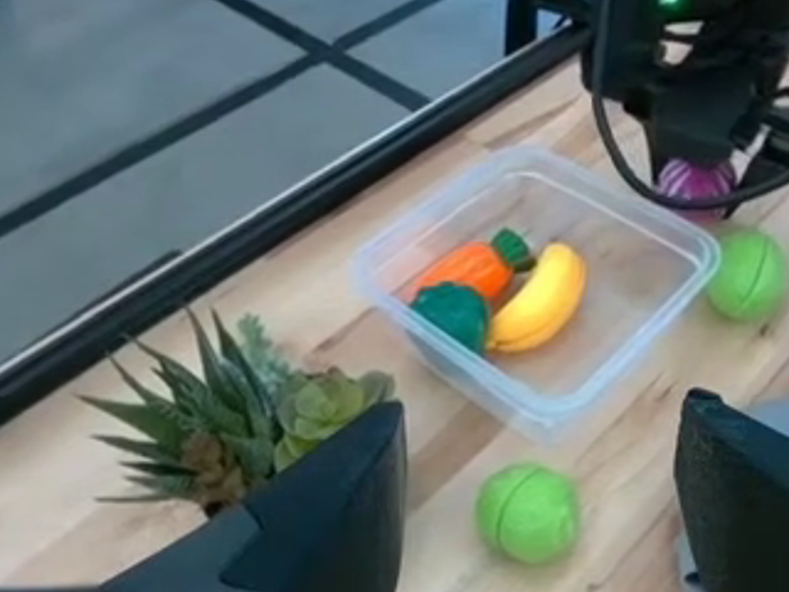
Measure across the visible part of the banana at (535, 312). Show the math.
True span ≈ 8.0 cm
Opposite edges: (506, 352), (578, 255)
Span in the image = √((578 − 506)² + (352 − 255)²) = 121 px
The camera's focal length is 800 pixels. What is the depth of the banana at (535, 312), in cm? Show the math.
Depth = focal length × true span ÷ span in the image = 800 × 8.0 ÷ 121 = 52.9 cm
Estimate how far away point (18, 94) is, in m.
2.250
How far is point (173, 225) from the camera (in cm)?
185.4
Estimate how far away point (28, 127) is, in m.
2.145
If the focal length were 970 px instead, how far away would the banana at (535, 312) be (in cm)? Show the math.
Depth = focal length × true span ÷ span in the image = 970 × 8.0 ÷ 121 = 64.1 cm
